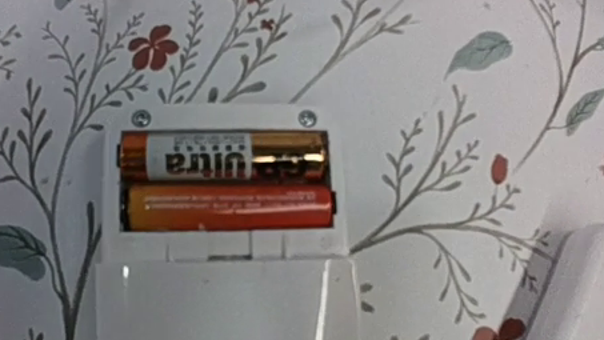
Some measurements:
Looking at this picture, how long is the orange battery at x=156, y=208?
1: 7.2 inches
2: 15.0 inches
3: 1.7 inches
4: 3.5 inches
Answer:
3
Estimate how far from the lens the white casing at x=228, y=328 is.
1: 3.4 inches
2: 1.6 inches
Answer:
1
